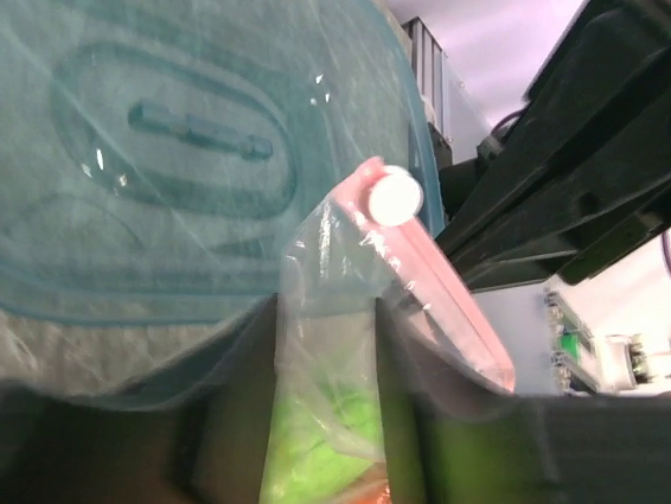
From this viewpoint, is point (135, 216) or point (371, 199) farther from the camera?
point (135, 216)

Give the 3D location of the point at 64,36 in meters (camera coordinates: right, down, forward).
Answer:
(-0.147, -0.117, 0.252)

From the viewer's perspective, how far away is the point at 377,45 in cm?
55.9

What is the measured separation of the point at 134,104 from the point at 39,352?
0.149 metres

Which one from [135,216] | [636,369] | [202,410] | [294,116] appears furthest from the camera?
[636,369]

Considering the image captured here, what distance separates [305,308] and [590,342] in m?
1.126

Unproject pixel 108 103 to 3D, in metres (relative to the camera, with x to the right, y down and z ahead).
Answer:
(-0.128, -0.084, 0.264)

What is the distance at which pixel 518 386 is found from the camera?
0.683 m

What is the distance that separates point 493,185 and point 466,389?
4.02 inches

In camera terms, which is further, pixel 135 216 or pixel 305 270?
pixel 135 216

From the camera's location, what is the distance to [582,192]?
0.147m

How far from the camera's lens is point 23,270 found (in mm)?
212

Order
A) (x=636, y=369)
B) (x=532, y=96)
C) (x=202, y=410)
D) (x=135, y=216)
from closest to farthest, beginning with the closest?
(x=202, y=410) → (x=532, y=96) → (x=135, y=216) → (x=636, y=369)

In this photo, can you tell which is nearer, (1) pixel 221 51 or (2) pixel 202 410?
(2) pixel 202 410

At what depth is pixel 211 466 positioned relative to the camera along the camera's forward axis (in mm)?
73

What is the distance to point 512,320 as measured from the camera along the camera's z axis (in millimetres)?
722

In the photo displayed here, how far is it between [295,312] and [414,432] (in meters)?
0.084

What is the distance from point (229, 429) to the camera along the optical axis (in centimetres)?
8.4

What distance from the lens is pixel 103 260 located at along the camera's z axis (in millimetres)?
243

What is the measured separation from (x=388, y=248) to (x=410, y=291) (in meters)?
0.014

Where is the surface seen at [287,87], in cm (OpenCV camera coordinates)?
(-4.1, -14.1, 39.8)

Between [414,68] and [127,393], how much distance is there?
64.8cm

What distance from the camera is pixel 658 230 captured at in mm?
167
